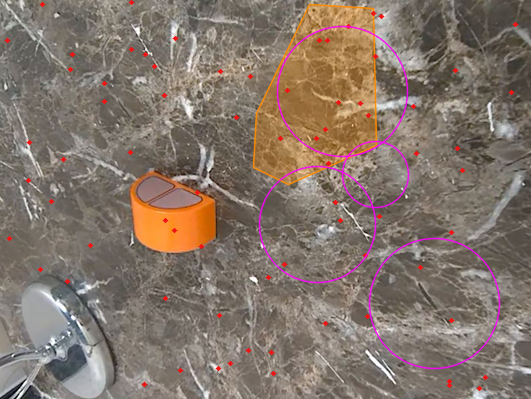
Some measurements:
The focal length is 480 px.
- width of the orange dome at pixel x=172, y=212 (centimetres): 6
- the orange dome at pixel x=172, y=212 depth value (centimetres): 32
